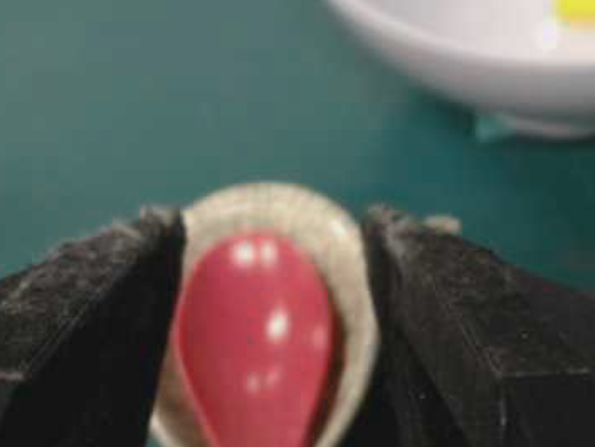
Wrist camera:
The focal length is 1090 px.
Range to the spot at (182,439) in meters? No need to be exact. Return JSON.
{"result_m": 0.24}

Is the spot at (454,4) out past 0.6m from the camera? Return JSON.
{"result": false}

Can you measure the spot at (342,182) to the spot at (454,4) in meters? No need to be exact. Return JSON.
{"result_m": 0.07}

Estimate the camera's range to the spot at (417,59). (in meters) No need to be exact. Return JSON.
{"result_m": 0.26}

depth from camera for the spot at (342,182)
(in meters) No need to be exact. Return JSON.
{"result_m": 0.31}

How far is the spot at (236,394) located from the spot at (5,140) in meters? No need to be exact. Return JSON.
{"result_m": 0.15}

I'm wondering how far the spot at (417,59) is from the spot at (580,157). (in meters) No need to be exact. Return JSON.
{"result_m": 0.07}

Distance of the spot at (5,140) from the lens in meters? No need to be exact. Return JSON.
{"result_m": 0.35}

